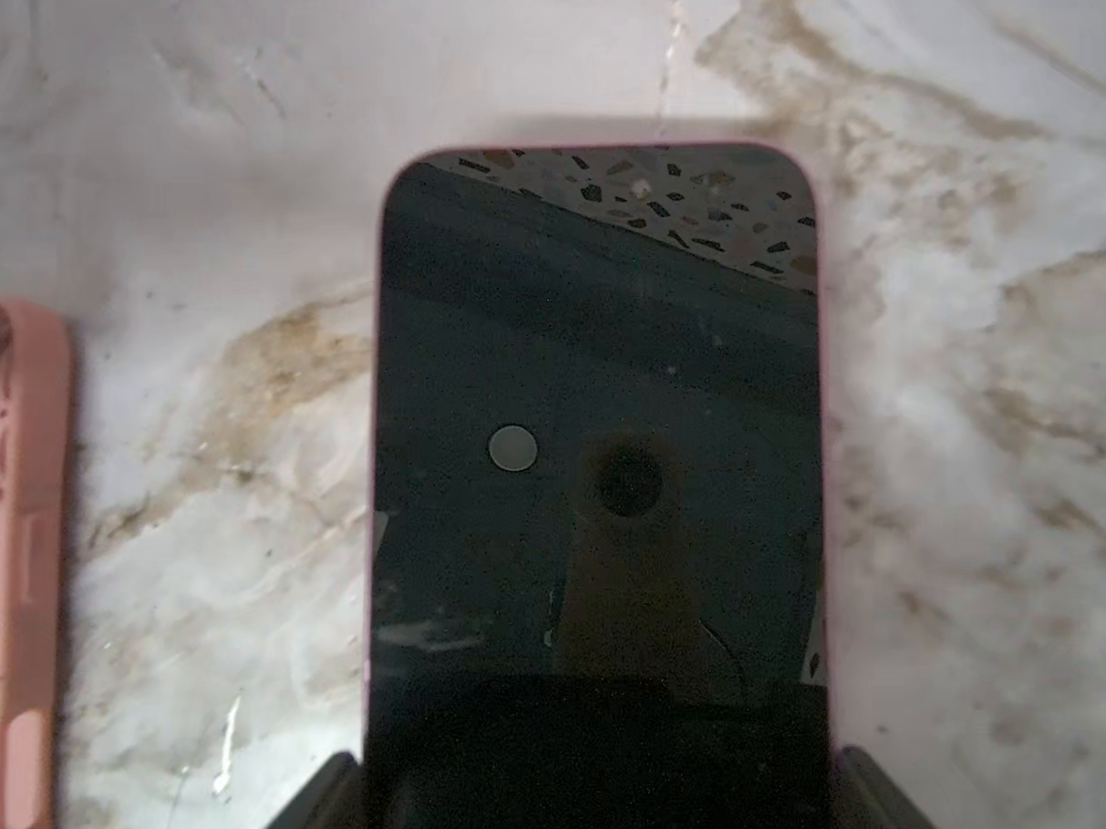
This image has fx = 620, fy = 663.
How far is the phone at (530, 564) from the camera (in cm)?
9.4
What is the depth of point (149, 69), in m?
0.151
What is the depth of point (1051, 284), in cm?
9.9
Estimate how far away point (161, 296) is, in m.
0.142
